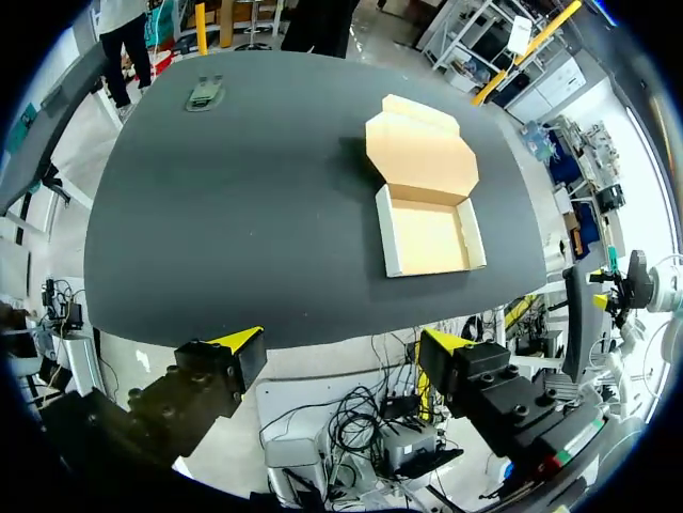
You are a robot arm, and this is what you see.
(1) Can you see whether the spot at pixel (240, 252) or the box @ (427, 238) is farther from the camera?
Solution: I think the box @ (427, 238).
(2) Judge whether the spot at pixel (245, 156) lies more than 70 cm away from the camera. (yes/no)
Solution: No.
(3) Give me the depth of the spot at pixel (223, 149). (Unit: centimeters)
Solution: Roughly 31.6 cm.
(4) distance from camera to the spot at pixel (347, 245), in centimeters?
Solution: It's 33.8 cm away.
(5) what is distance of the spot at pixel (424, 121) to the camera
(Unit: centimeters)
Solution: 35.6 cm or so.
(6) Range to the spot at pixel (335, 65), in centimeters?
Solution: 45.2 cm or so.
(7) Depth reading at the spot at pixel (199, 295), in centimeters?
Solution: About 26.1 cm from the camera.
